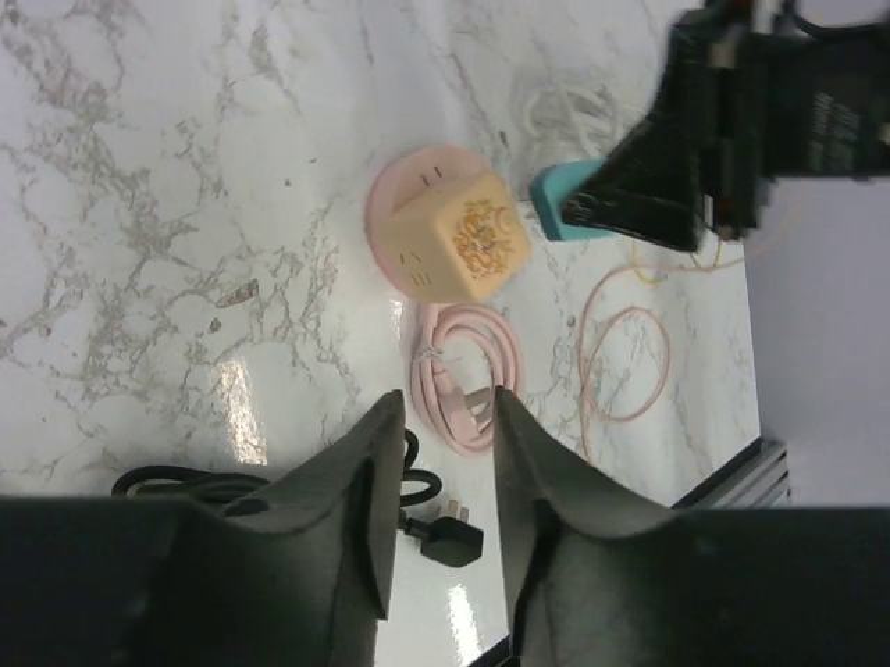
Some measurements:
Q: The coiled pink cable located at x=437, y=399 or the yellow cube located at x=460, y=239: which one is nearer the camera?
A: Pretty sure it's the yellow cube.
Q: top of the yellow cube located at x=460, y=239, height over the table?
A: Its top is 8.9 cm up.
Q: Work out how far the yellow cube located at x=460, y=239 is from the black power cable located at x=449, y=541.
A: I get 19.5 cm.
